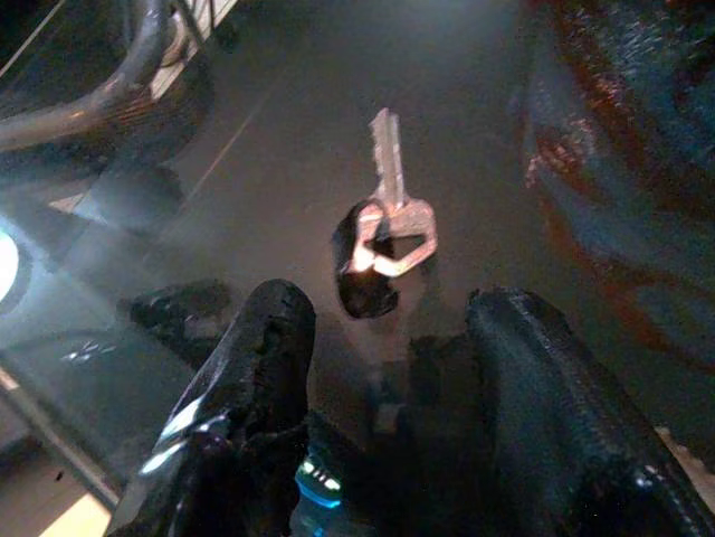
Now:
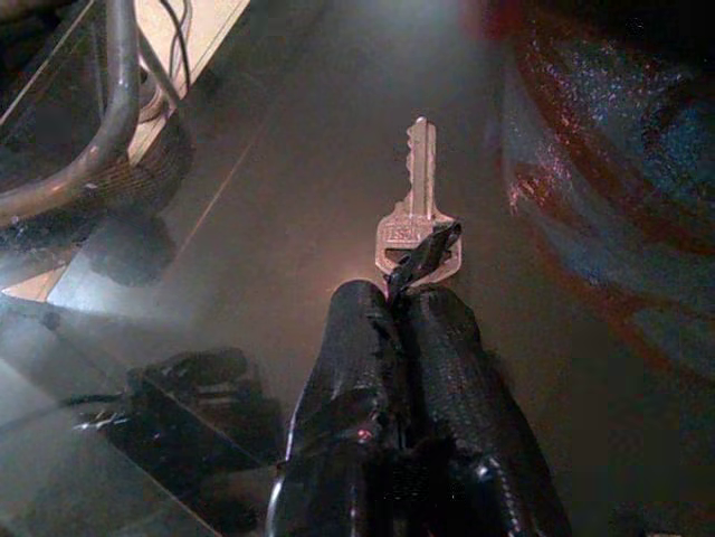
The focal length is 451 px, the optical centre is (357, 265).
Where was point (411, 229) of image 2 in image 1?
moved
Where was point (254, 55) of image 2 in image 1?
[280, 3]
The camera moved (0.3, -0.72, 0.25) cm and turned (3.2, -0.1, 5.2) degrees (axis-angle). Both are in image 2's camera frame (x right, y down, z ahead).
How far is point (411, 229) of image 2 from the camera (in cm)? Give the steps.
Same point in image 1: it moved, so can't triangulate
Depth by eye ~ 12.2 cm
